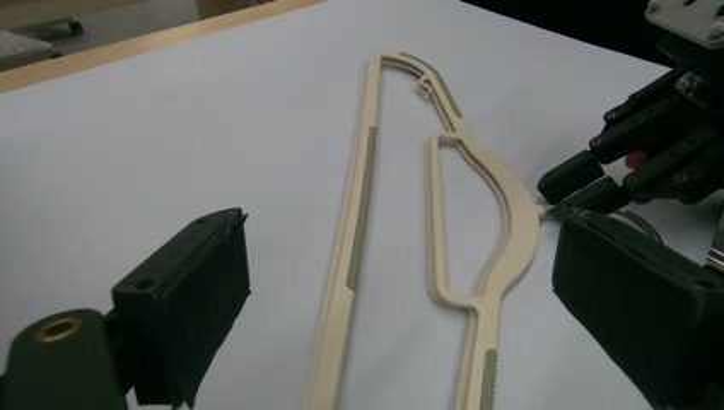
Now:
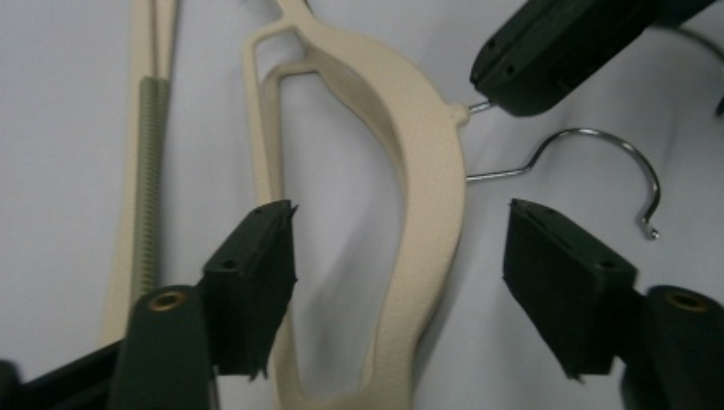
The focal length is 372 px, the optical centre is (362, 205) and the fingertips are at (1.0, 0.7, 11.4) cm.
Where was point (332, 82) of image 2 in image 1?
[478, 166]
